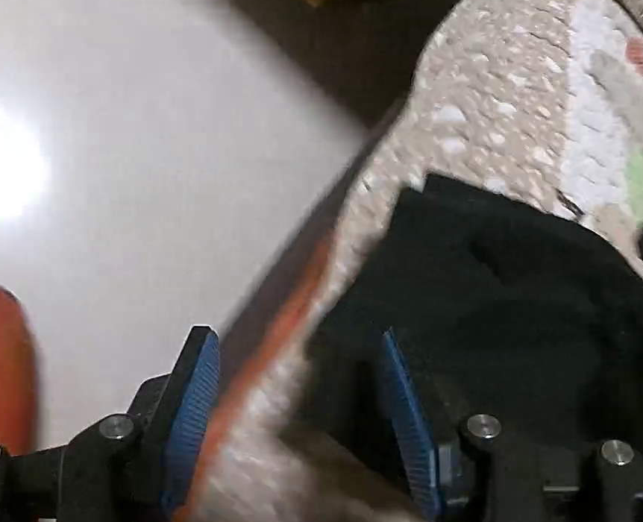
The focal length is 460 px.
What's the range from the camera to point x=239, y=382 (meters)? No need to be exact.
0.18 m.

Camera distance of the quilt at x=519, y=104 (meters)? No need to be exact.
0.24 m.

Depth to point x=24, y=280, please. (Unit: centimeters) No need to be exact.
36 cm.

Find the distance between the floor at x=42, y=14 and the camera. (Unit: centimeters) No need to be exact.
39 cm.

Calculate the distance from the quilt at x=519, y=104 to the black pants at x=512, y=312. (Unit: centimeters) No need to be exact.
14 cm.

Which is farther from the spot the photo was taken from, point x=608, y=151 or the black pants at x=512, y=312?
Point x=608, y=151.

